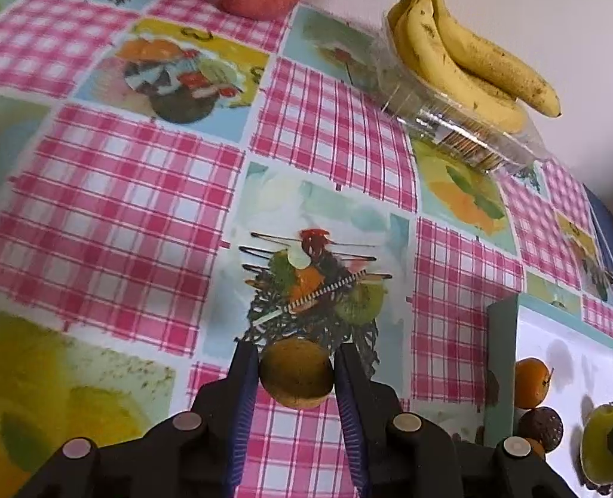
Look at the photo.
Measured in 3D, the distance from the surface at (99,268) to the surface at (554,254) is three hundred ninety-three millimetres.
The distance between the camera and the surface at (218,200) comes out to one hundred ninety-six millimetres.
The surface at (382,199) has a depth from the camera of two hundred forty-two millimetres.
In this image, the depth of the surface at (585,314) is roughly three hundred nine millimetres.
